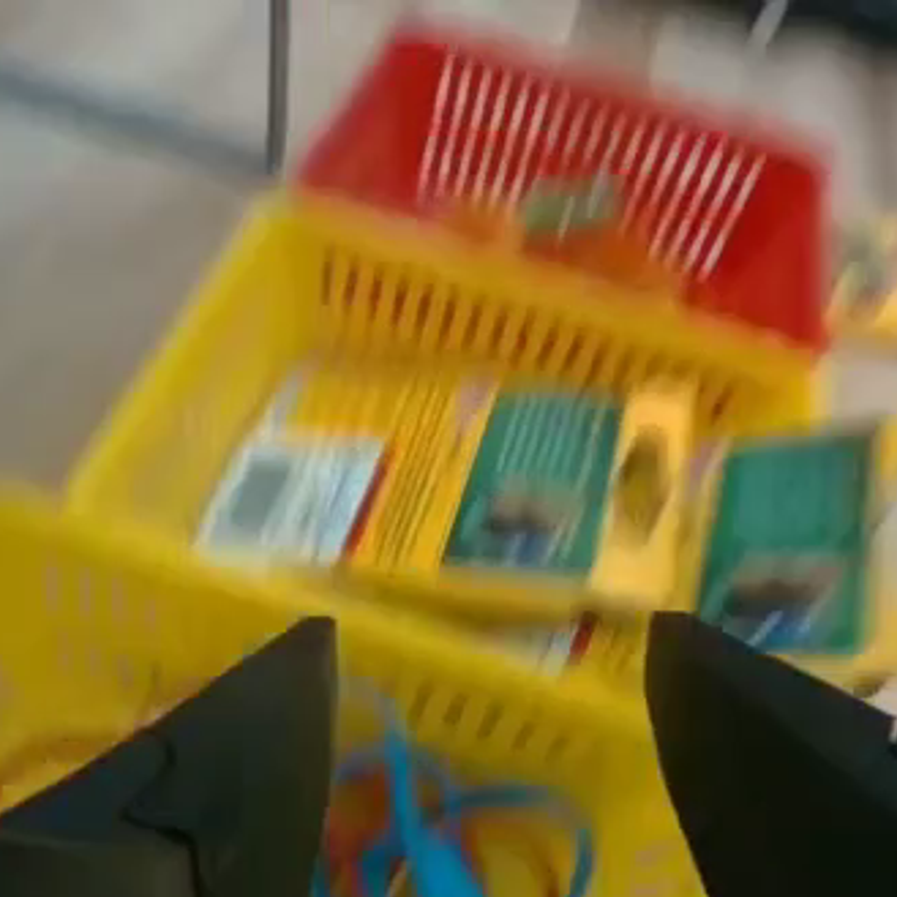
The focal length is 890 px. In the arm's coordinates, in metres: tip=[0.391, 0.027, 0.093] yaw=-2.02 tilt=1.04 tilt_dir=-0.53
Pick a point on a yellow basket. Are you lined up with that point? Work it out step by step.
Yellow basket: pixel (39, 625)
Going straight down, the gripper lands at: (427, 832)
Gap right in the picture ~ -0.081 m
Gap up in the picture ~ 0.042 m
Picture right, in the arm's axes = (cos(yaw), sin(yaw)) = (cos(-2.02), sin(-2.02)) = (-0.434, -0.901)
Picture up, in the arm's axes = (-sin(yaw), cos(yaw)) = (0.901, -0.434)
Move = gap right * picture right + gap up * picture up = -0.081 * (-0.434, -0.901) + 0.042 * (0.901, -0.434) = (0.073, 0.055) m
Goal = tip + move = (0.391, 0.027) + (0.073, 0.055) = (0.464, 0.082) m
Distance to move = sqrt(0.073**2 + 0.055**2) = 0.091 m
Lined up (within 0.02 m)? 0.091 >= 0.02, so no
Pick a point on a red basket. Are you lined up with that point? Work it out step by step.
Red basket: pixel (467, 121)
Going straight down, the gripper lands at: (427, 832)
Gap right in the picture ~ 0.014 m
Gap up in the picture ~ 0.254 m
Picture right, in the arm's axes = (cos(yaw), sin(yaw)) = (cos(-2.02), sin(-2.02)) = (-0.434, -0.901)
Picture up, in the arm's axes = (-sin(yaw), cos(yaw)) = (0.901, -0.434)
Move = gap right * picture right + gap up * picture up = 0.014 * (-0.434, -0.901) + 0.254 * (0.901, -0.434) = (0.223, -0.123) m
Goal = tip + move = (0.391, 0.027) + (0.223, -0.123) = (0.614, -0.096) m
Distance to move = sqrt(0.223**2 + (-0.123)**2) = 0.255 m
Lined up (within 0.02 m)? 0.255 >= 0.02, so no
